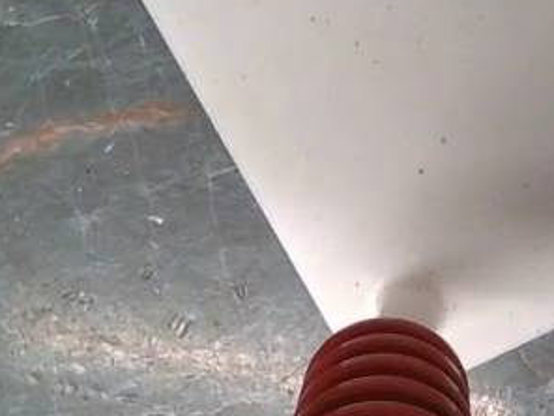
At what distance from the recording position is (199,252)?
0.201 metres

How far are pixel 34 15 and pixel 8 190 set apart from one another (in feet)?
0.158

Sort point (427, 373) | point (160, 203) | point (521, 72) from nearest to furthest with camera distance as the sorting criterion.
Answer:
1. point (427, 373)
2. point (521, 72)
3. point (160, 203)

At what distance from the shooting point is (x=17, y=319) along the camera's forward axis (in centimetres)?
21.8

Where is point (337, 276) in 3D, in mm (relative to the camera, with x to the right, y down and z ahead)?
(15, 17, 178)

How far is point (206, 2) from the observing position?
0.175 m

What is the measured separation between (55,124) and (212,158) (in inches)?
1.77

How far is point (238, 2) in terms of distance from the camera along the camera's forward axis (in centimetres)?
17.4

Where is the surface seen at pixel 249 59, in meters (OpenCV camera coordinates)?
(-0.006, -0.035, 0.175)

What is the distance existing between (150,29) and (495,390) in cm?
13.1

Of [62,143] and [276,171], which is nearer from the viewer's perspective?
[276,171]

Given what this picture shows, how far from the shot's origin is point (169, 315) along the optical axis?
206 millimetres

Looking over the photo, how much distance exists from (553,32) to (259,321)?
10.5cm

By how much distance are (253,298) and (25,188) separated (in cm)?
7.1

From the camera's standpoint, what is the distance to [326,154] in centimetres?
17.4

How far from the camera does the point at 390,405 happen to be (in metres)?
0.094

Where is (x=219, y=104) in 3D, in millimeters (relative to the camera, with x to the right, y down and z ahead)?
(-13, -25, 178)

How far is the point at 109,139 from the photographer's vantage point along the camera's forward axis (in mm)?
202

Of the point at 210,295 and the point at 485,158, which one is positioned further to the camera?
the point at 210,295

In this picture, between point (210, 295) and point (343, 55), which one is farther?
point (210, 295)

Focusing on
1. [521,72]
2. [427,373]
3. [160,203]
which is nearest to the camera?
[427,373]

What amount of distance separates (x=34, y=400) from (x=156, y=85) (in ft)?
0.330

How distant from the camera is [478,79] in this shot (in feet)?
0.537
